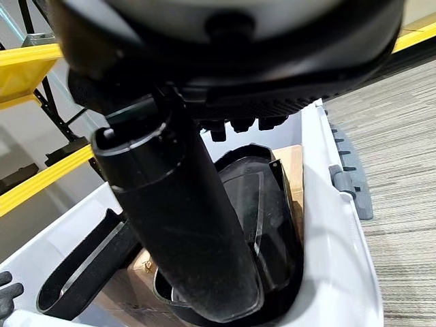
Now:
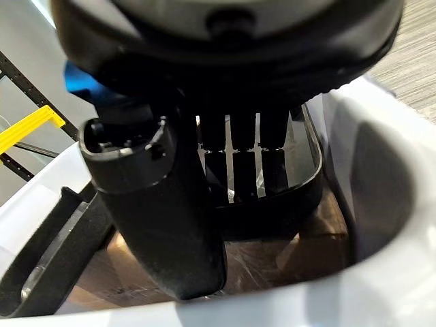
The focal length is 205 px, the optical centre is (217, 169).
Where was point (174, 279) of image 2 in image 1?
on the gripper
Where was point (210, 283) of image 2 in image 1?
on the gripper
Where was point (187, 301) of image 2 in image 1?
on the gripper
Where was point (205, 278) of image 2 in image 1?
on the gripper
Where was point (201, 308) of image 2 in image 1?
out of view
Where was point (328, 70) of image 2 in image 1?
on the gripper
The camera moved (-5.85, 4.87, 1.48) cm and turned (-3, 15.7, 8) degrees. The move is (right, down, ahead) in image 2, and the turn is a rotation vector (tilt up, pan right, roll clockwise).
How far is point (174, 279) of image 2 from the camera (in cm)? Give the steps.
Same point in image 1: it moves with the camera, so can't triangulate
Depth by eye ≈ 8.5 cm
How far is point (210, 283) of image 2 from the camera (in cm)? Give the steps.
Same point in image 1: it moves with the camera, so can't triangulate
Depth by eye ≈ 9.0 cm
